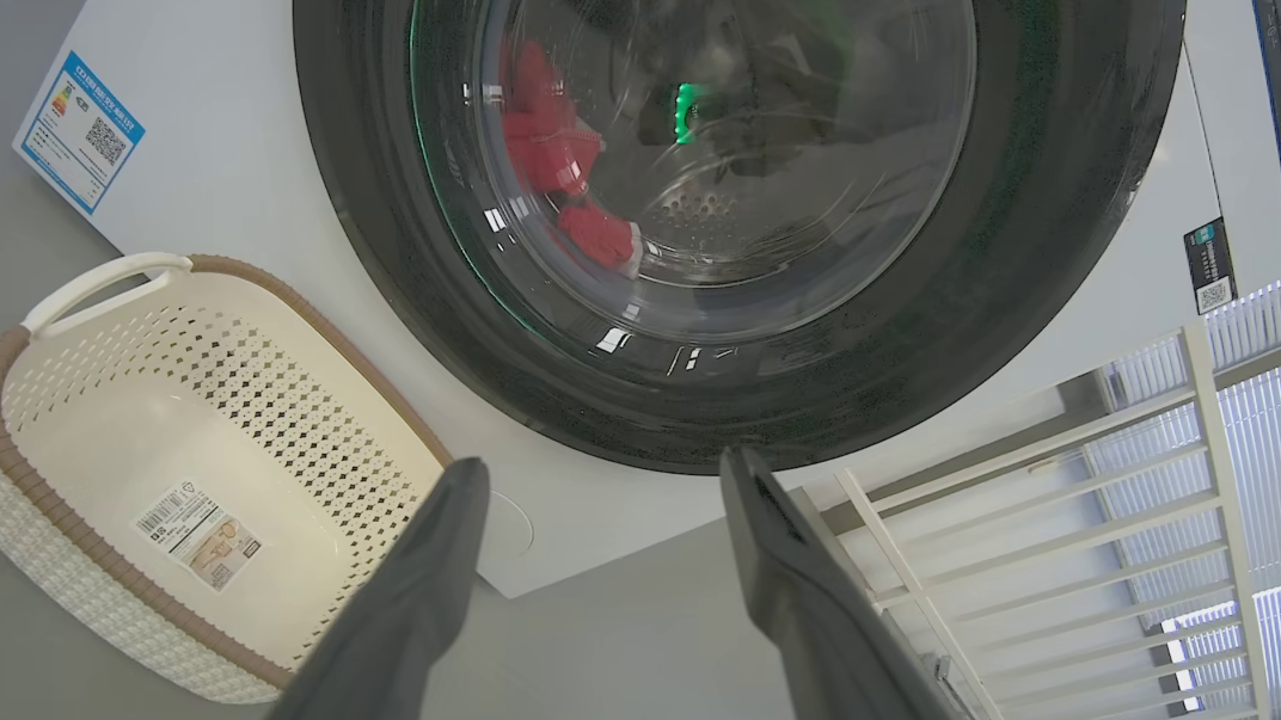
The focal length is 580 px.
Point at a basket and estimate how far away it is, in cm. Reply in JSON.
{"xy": [206, 459], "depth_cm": 43.7}
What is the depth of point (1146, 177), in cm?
31.7
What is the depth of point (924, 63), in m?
0.308
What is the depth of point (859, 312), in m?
0.358
